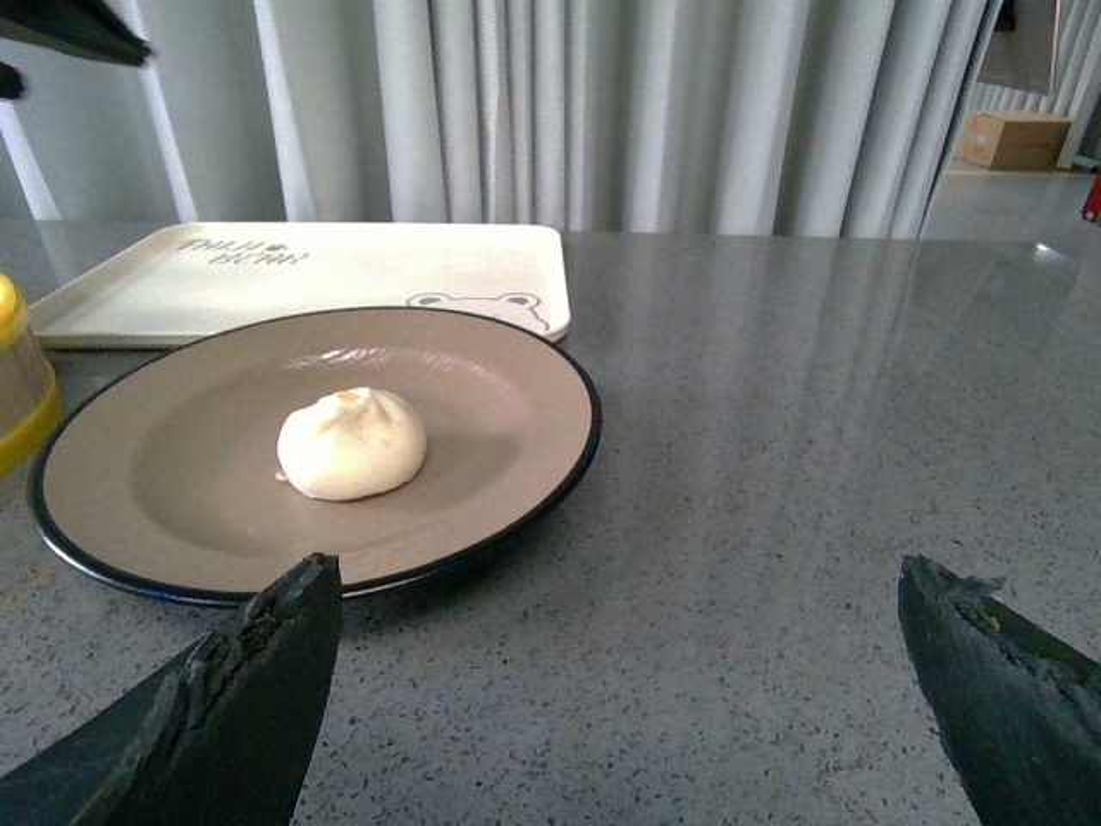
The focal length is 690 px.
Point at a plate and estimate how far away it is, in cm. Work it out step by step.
Pixel: (159, 494)
Opposite edges: (32, 473), (598, 435)
Apparent size = √((598 − 32)² + (473 − 435)²) = 567 px
Physical size ≈ 21.2 cm
Depth = focal length × physical size ÷ apparent size = 690 × 21.2 ÷ 567 = 25.8 cm
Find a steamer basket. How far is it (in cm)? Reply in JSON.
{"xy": [28, 386], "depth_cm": 35.2}
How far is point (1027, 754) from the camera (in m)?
0.08
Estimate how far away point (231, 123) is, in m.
0.69
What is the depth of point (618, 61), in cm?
65.7
